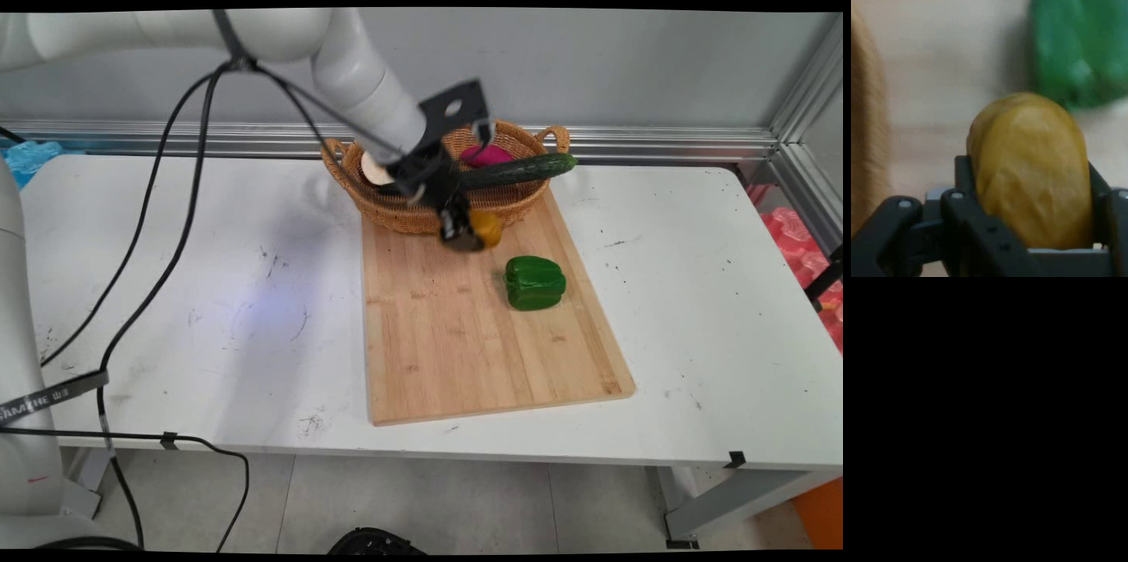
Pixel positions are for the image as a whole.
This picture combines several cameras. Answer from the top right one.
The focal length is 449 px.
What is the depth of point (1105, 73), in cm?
27.1
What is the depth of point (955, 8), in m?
0.360
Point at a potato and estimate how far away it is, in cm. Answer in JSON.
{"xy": [1029, 169], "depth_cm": 14.4}
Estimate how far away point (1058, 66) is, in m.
0.275
